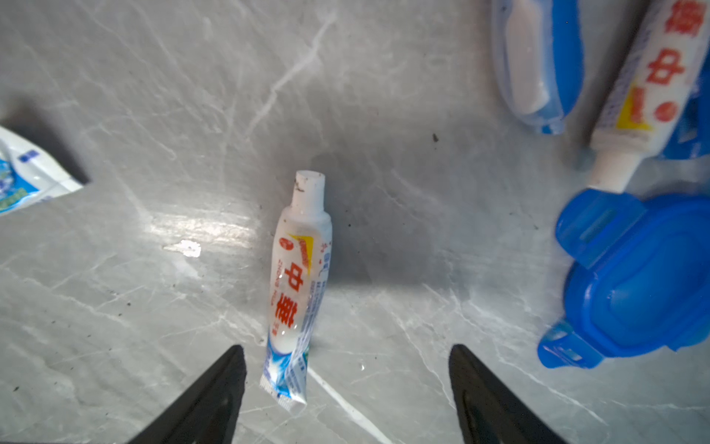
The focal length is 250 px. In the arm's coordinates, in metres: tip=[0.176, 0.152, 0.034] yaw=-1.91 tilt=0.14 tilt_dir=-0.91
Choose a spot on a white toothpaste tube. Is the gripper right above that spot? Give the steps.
White toothpaste tube: pixel (299, 276)
Spot straight below the gripper: (344, 305)
Offset right in the picture ~ -0.019 m
Offset up in the picture ~ 0.024 m
Picture right, in the arm's axes = (cos(yaw), sin(yaw)) = (cos(-1.91), sin(-1.91)) = (-0.333, -0.943)
Picture up, in the arm's axes = (-sin(yaw), cos(yaw)) = (0.943, -0.333)
Move = offset right * picture right + offset up * picture up = -0.019 * (-0.333, -0.943) + 0.024 * (0.943, -0.333) = (0.029, 0.010) m
Target = tip + move = (0.176, 0.152) + (0.029, 0.010) = (0.205, 0.162) m
Distance to move = sqrt(0.029**2 + 0.010**2) = 0.031 m
Lined up (within 0.02 m)? 0.031 >= 0.02, so no
